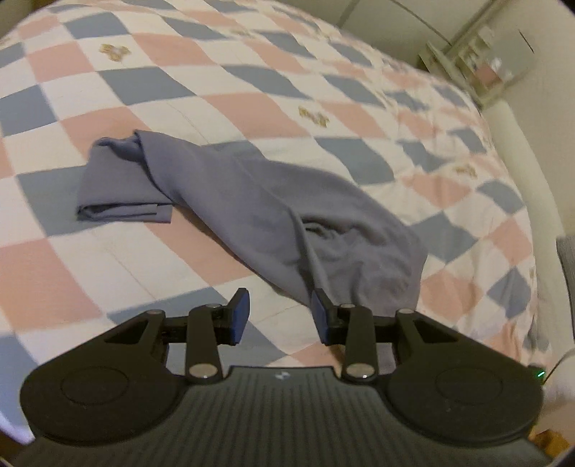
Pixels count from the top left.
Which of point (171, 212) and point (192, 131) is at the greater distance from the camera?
point (192, 131)
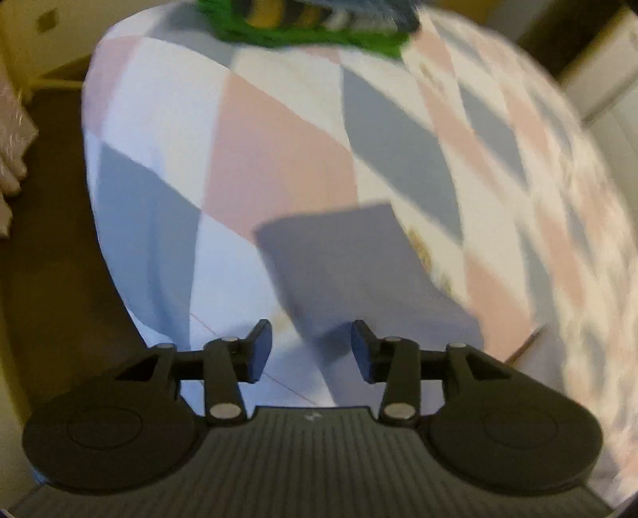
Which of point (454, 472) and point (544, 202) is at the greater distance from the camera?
point (544, 202)
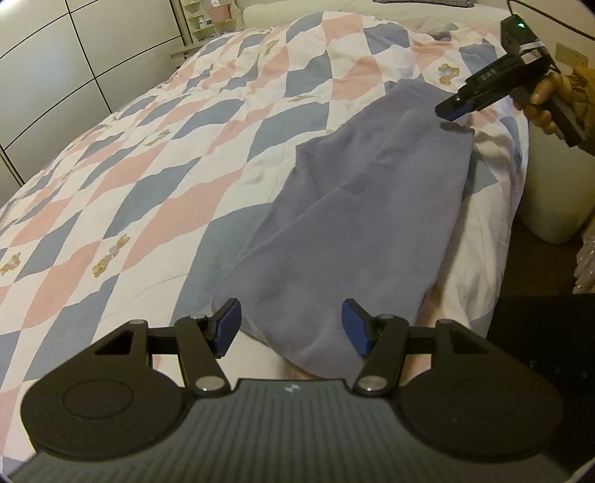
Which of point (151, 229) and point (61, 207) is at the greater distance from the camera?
point (61, 207)
